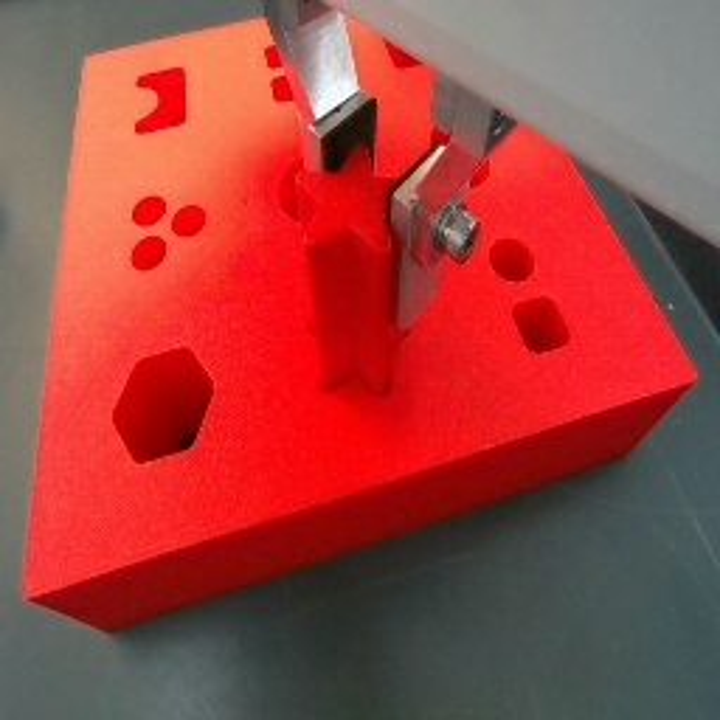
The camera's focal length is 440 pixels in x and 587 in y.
- What's the depth of point (454, 516) in this frame (cm)? Return JSON.
- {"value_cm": 19.1}
- How far is it from point (454, 516) over to point (52, 32) (cm)? Return JSON.
- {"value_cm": 42.7}
- How far is point (338, 490) from me, looking through this camera (cm)? Return JSON.
- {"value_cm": 14.5}
- Depth-wise, which is further back, point (462, 684) or point (406, 26)? Return JSON.
- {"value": "point (462, 684)"}
- So is point (52, 32) further from the camera than 50 cm, would you say? Return JSON.
- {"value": false}
